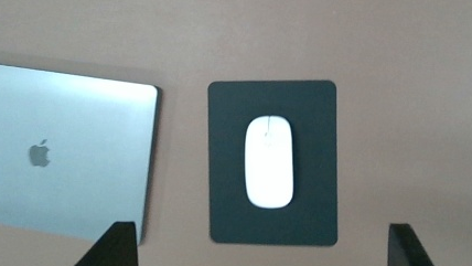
Is the white mouse over 0.03 m across?
A. No B. Yes
B

Look at the white mouse: is the silver laptop to its left or its right in the photo?
A. left B. right
A

